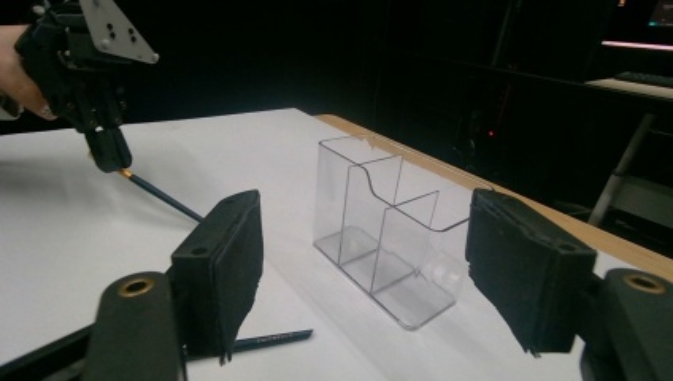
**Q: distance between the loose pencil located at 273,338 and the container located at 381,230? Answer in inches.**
4.0 in

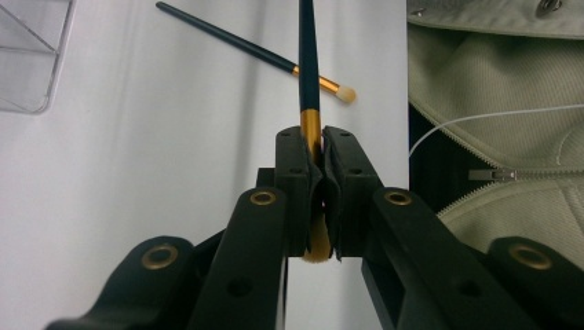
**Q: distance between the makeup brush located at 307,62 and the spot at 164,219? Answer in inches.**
5.5 in

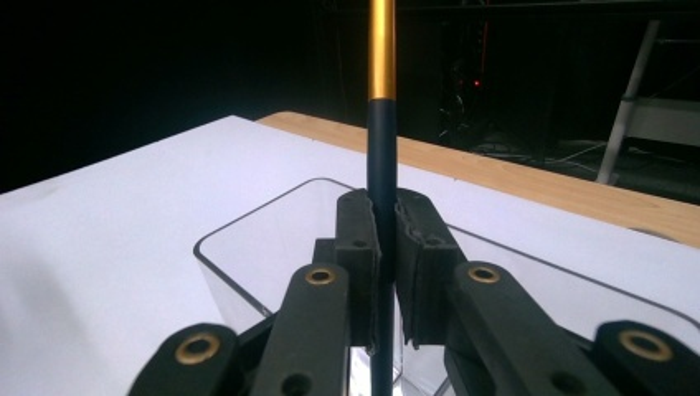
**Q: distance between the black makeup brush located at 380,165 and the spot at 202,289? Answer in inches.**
7.9 in

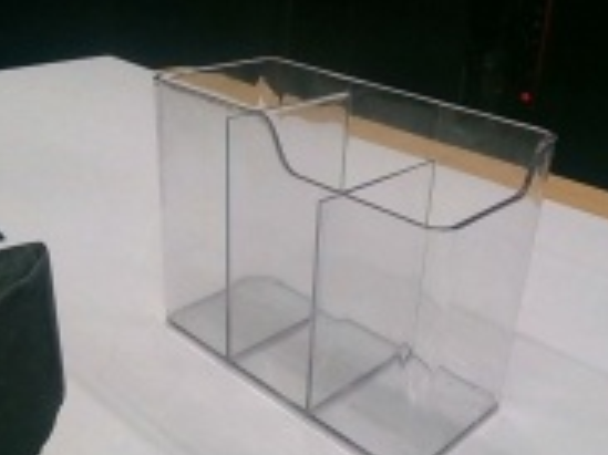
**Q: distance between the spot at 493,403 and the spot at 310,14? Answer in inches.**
57.7 in

